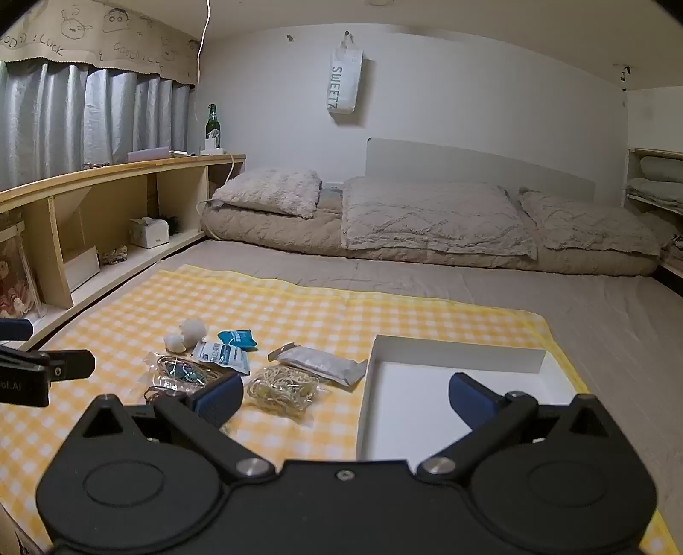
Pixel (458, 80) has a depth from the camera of 1.1 meters.
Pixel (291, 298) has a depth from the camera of 0.7 meters.
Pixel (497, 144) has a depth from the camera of 1.2 meters.
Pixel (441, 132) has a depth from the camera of 1.2 meters.
